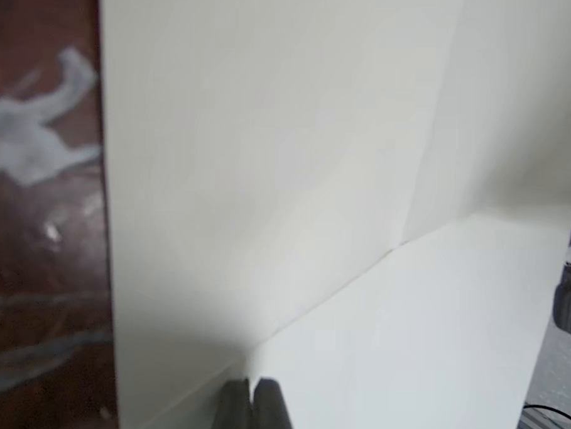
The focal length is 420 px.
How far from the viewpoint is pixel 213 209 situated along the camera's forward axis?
0.230 feet

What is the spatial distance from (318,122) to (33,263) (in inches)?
1.96

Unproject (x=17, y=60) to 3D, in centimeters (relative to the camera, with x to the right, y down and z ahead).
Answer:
(-2.8, -1.5, 4.0)

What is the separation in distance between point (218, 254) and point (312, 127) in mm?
27

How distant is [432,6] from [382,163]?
3.2 centimetres

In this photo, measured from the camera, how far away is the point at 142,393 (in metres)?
0.08

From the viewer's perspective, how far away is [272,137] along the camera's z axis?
71 millimetres

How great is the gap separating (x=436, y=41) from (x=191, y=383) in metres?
0.08

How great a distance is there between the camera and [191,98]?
0.06 m

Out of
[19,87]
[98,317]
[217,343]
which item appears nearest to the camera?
[19,87]

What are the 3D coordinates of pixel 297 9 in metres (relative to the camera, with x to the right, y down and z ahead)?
(0.002, -0.029, 0.061)

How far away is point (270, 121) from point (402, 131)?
0.04m

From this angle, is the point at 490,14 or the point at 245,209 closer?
the point at 245,209

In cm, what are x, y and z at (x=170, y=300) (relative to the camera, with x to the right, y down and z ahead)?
(-2.0, 1.3, 7.2)

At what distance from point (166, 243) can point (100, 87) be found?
0.03 m

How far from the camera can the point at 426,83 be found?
0.09m

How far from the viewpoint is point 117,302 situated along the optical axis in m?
0.06

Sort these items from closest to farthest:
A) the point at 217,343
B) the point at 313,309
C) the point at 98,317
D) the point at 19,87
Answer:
the point at 19,87
the point at 98,317
the point at 217,343
the point at 313,309

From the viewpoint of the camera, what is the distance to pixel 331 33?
0.07 metres

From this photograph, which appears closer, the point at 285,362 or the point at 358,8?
the point at 358,8

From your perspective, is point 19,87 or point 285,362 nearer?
point 19,87

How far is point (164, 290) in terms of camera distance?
70mm

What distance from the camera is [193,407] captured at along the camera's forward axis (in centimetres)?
9.0
